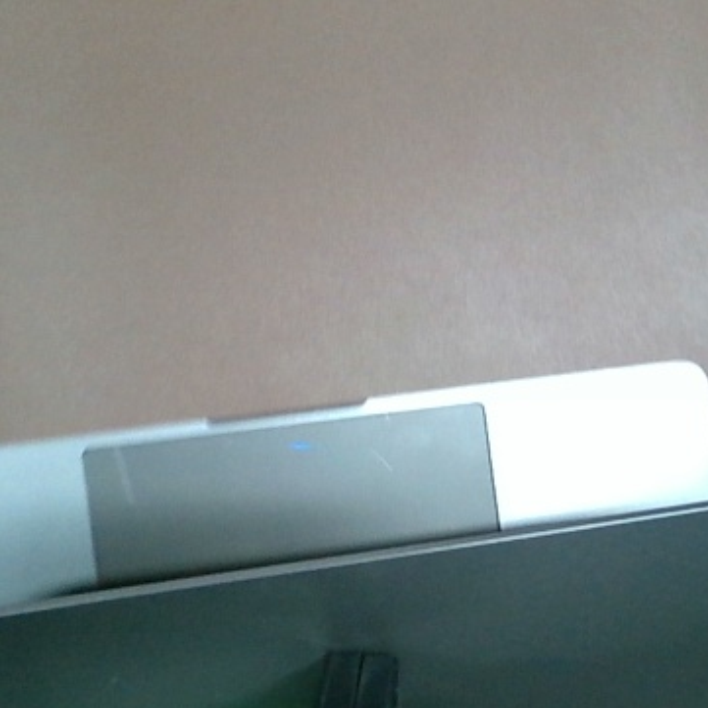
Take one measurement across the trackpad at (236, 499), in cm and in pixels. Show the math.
True size ≈ 13.4 cm
Edges: (91, 518), (490, 466)
Apparent size = sqrt((490 - 91)^2 + (518 - 466)^2) = 402 px
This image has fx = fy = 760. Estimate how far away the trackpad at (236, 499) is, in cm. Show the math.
Distance = focal length * true size / apparent size = 760 * 13.4 / 402 = 25.3 cm
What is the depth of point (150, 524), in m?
0.250
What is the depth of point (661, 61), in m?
0.285
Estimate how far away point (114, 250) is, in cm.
25.7
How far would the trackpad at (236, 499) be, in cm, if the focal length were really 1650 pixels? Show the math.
Distance = focal length * true size / apparent size = 1650 * 13.4 / 402 = 55.0 cm
